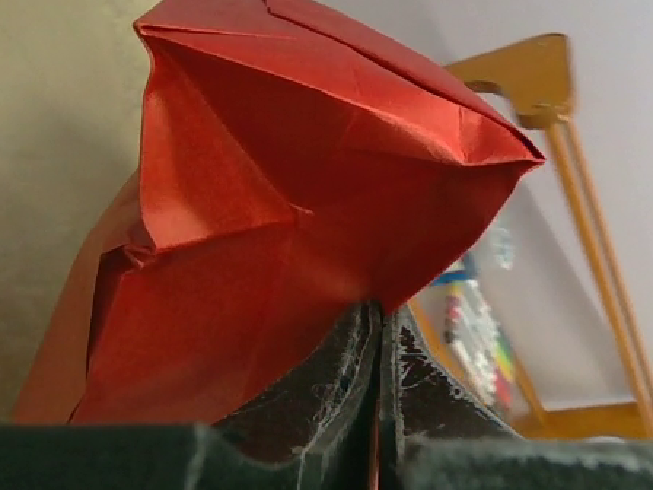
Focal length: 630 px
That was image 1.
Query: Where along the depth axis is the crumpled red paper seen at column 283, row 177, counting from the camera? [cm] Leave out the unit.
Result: 15.0
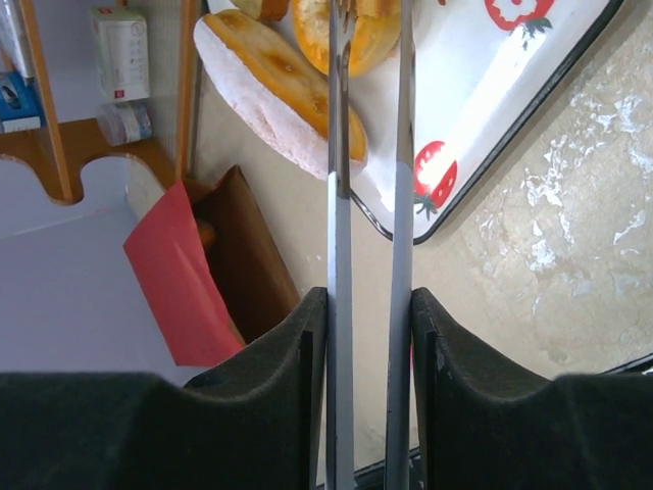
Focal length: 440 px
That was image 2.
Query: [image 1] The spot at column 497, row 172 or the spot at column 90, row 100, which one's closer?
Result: spot at column 497, row 172
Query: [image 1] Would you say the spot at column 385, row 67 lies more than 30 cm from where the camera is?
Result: no
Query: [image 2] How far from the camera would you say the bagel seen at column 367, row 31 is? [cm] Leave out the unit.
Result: 28.2
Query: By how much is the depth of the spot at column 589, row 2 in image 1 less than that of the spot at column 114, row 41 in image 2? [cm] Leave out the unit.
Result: 9.4
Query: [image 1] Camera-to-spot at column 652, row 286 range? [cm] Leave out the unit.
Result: 61.4
